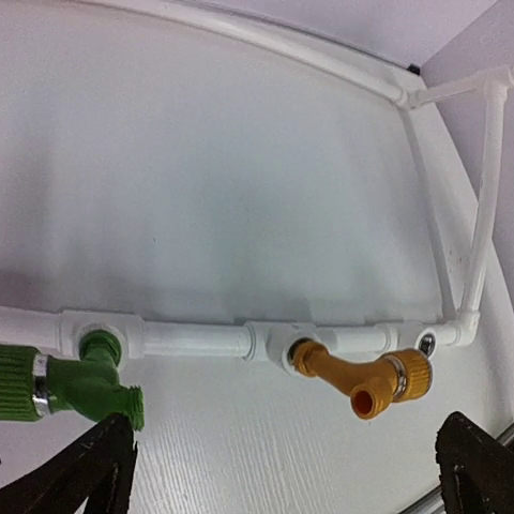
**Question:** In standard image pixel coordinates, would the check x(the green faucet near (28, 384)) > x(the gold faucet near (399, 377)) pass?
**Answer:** no

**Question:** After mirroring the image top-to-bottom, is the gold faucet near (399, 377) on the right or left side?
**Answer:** right

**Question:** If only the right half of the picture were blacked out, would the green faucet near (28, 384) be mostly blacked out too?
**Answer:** no

